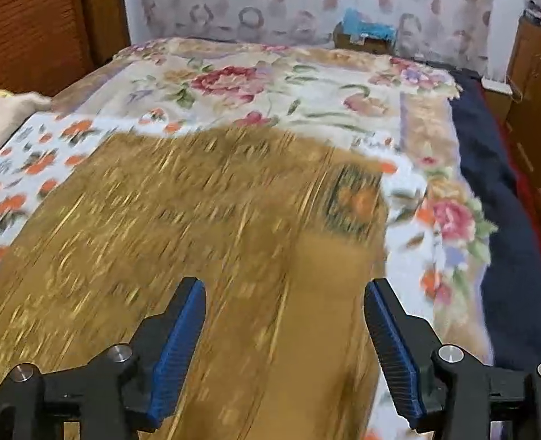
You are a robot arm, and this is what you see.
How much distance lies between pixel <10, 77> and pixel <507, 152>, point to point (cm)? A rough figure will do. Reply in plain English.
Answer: Around 146 cm, point to point.
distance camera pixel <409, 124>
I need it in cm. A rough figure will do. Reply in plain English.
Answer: Maybe 84 cm.
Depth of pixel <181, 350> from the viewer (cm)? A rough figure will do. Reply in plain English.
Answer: Its depth is about 9 cm.
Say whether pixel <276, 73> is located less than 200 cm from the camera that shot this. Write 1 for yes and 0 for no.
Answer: 1
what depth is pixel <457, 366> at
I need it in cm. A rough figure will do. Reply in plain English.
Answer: About 7 cm.
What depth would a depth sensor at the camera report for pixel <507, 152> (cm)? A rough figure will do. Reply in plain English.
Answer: The depth is 75 cm.
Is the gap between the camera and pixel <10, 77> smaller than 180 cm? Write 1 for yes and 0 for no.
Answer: 1
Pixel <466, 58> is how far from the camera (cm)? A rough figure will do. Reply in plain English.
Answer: The camera is 160 cm from pixel <466, 58>.
